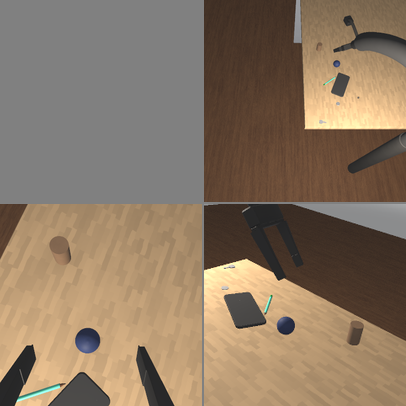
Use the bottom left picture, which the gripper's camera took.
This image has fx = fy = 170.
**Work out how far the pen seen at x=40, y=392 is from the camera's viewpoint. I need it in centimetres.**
28.2

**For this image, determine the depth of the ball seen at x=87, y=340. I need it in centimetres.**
26.5

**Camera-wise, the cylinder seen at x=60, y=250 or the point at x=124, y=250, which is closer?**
cylinder seen at x=60, y=250

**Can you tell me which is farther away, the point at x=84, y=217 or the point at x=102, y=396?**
point at x=84, y=217

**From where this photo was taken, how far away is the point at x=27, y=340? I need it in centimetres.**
29.7

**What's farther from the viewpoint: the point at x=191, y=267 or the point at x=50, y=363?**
point at x=191, y=267

